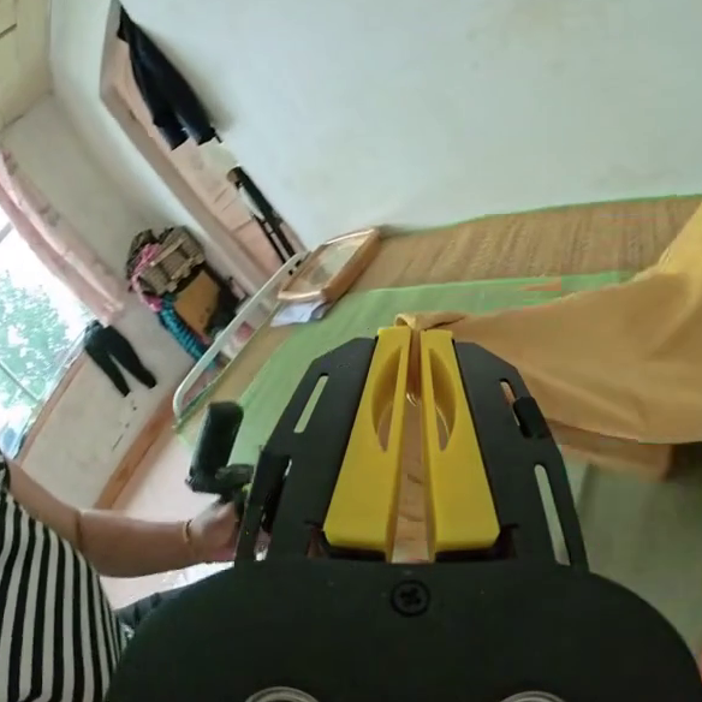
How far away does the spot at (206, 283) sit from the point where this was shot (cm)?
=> 268.8cm
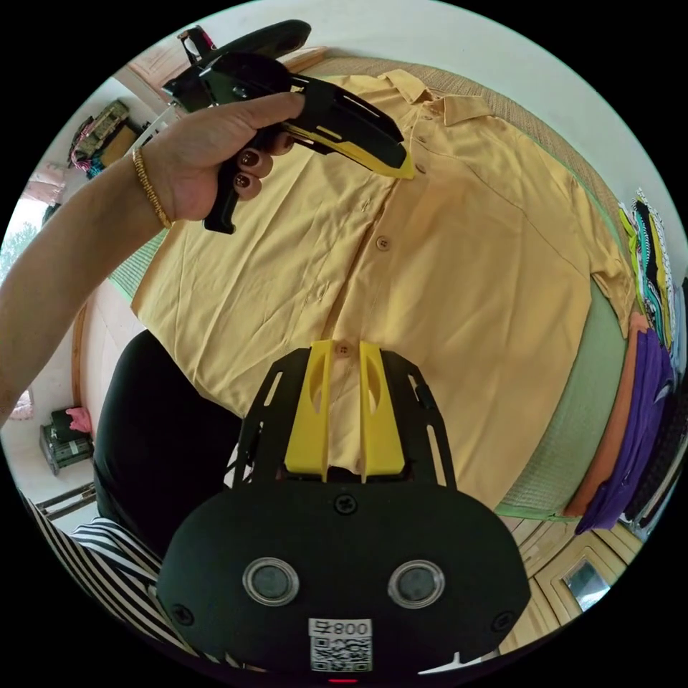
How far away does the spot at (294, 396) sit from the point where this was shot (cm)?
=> 8.2cm
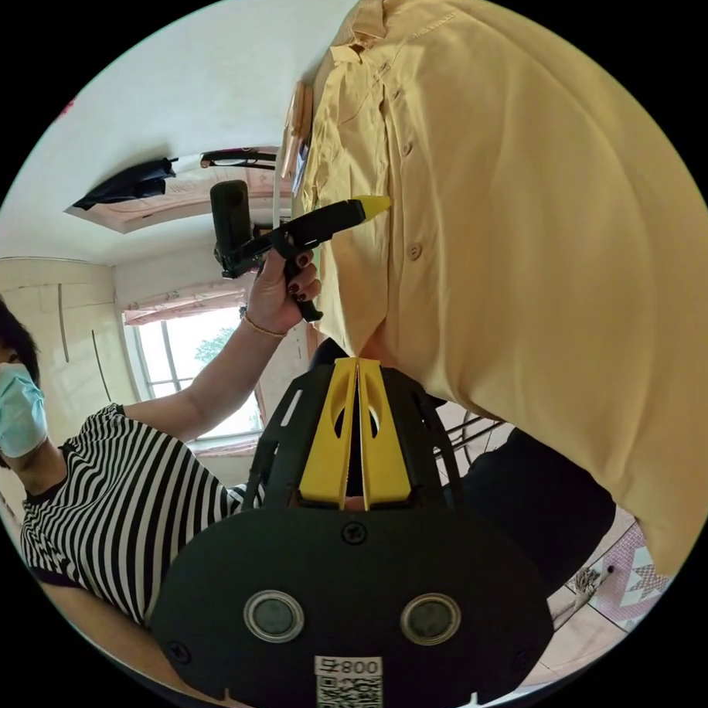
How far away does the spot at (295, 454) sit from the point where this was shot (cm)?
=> 6.7cm
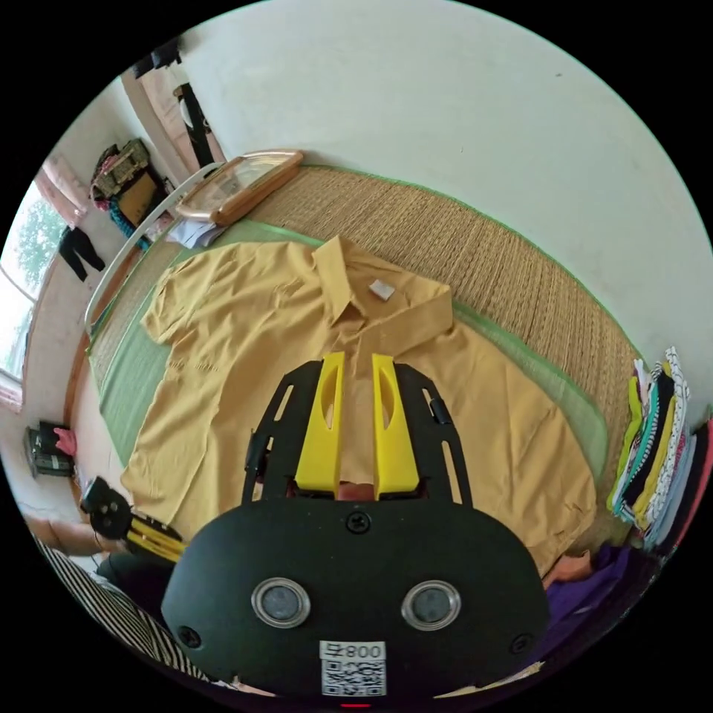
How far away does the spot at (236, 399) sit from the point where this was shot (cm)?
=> 30.1cm
